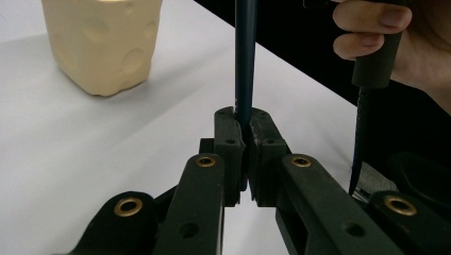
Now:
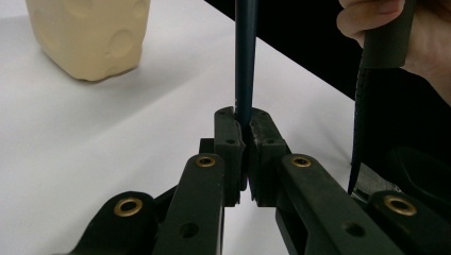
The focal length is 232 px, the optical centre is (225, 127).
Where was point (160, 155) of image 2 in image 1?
[170, 164]
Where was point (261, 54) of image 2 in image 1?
[262, 62]
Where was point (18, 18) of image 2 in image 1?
[36, 37]
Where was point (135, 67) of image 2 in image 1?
[144, 81]
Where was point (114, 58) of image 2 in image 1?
[126, 75]
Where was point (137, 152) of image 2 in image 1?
[150, 162]
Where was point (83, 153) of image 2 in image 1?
[101, 164]
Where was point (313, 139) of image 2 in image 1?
[314, 144]
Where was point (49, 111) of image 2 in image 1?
[68, 125]
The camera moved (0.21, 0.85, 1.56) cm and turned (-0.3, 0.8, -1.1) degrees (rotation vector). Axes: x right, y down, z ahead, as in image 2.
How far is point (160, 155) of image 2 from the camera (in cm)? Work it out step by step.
In image 1: (170, 164)
Lens distortion: small
Without the rotation = (170, 164) rotated by (0.3, -0.8, 1.1) degrees = (166, 162)
Shift in y = 162 − 155 = 7 px, too small to triangulate
Depth ≈ 21.4 cm
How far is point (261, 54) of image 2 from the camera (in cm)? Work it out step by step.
In image 1: (262, 62)
Lens distortion: small
Without the rotation = (262, 62) rotated by (0.3, -0.8, 1.1) degrees = (260, 62)
Shift in y = 62 − 54 = 8 px, too small to triangulate
Depth ≈ 42.3 cm
